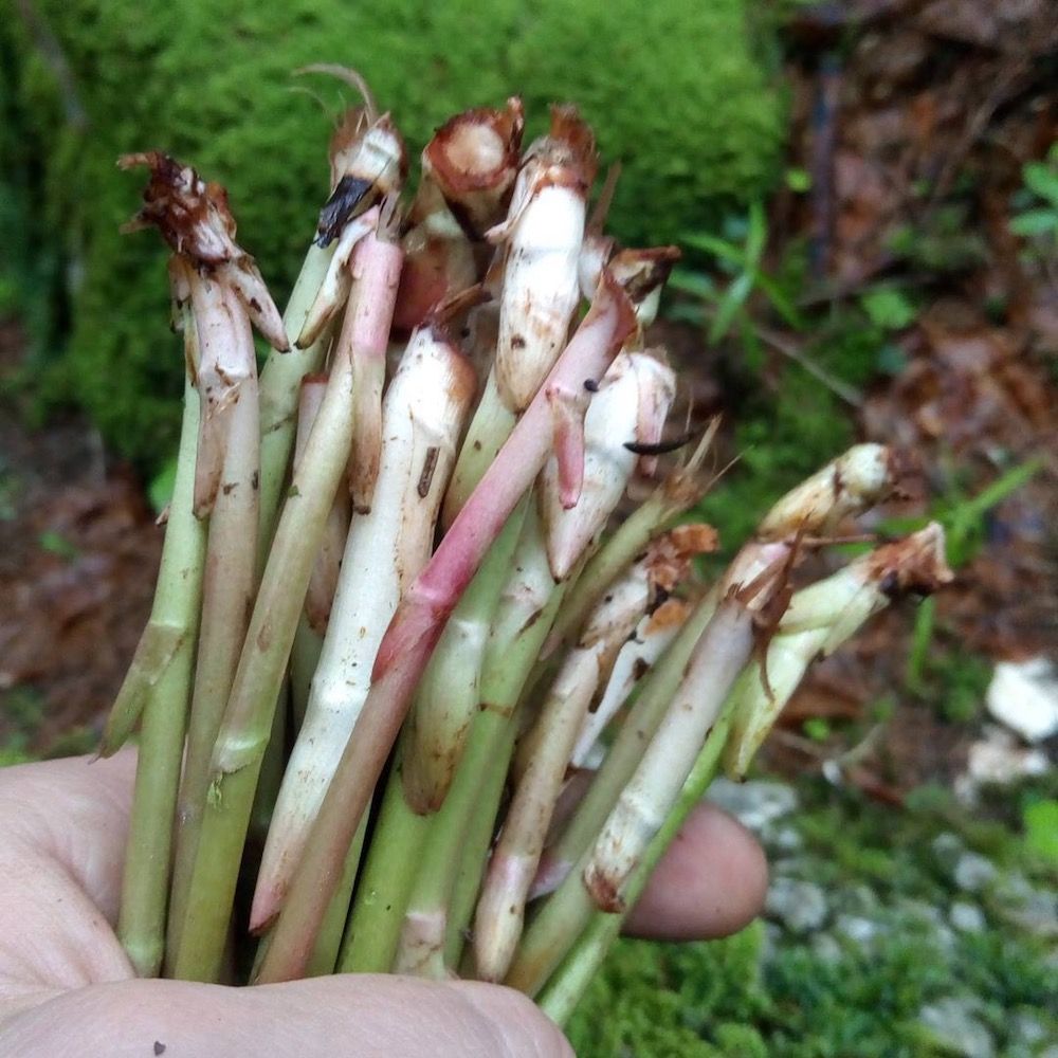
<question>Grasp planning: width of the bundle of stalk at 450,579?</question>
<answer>10.6 cm</answer>
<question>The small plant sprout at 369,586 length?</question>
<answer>8.3 cm</answer>
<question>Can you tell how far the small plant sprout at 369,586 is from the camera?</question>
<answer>20.2 cm</answer>
